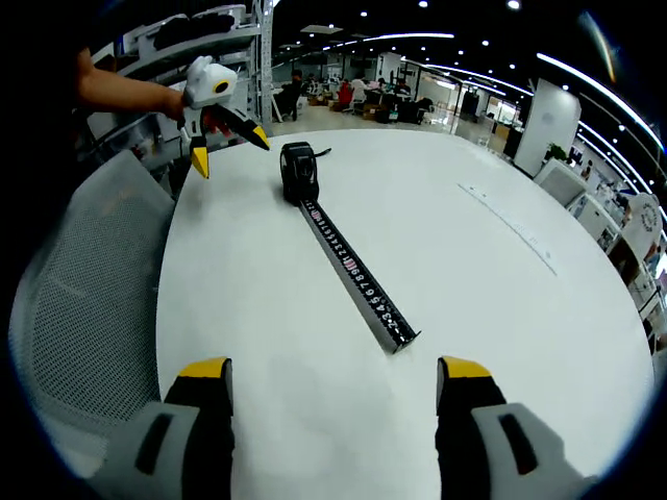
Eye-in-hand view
I'm wondering how far point (x=260, y=194) is from point (x=387, y=295).
[a] 269mm
[b] 79mm
[c] 179mm
[d] 119mm
-> a
I'm wondering how far point (x=271, y=246) is from point (x=322, y=328).
[a] 29mm
[b] 60mm
[c] 14mm
[d] 125mm
-> d
I'm wondering how far point (x=478, y=221) is from point (x=205, y=282).
[a] 142mm
[b] 81mm
[c] 431mm
[d] 247mm
-> c
Is point (x=478, y=221) more than 800mm from where the picture was taken?
[a] Yes
[b] No
-> b
Tell me the distance from the camera to point (x=322, y=328).
[a] 196mm
[b] 103mm
-> a
What's the z-distance of point (x=271, y=246) from the camera?
[a] 517mm
[b] 265mm
-> b
I'd like the distance from the camera to point (x=387, y=295).
[a] 391mm
[b] 740mm
[c] 207mm
-> c
